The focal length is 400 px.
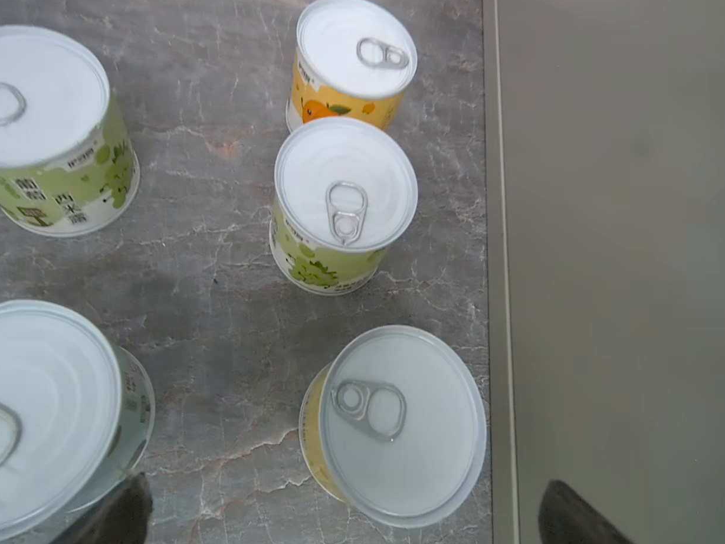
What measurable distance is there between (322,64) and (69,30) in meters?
0.182

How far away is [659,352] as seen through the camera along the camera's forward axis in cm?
15.7

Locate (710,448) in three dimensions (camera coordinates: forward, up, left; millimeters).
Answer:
(135, -54, -113)

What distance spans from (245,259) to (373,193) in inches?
3.46

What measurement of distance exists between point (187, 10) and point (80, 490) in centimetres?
30.1

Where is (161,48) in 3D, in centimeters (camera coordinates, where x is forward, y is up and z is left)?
(27.1, 14.8, 14.3)

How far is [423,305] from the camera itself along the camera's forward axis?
0.259 m

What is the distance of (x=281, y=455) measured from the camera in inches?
8.10

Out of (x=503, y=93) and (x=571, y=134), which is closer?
(x=571, y=134)

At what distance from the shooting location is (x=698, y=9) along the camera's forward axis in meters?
0.167

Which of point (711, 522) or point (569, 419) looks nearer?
point (711, 522)

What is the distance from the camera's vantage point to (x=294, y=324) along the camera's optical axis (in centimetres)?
23.1

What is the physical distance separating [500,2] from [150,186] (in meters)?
0.334

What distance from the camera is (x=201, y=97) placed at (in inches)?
10.49

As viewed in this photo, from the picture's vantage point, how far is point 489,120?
326mm

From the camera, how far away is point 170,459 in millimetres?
191

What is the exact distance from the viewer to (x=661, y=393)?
154 mm

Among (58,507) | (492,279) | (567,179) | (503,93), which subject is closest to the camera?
(58,507)

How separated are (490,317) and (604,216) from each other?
0.095 m

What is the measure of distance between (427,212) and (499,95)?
0.116m

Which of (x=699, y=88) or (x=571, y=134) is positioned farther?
(x=571, y=134)

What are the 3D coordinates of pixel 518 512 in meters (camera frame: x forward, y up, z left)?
(0.210, -0.116, -0.080)

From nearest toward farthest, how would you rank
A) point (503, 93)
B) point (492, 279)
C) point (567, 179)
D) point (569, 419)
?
point (569, 419), point (567, 179), point (492, 279), point (503, 93)
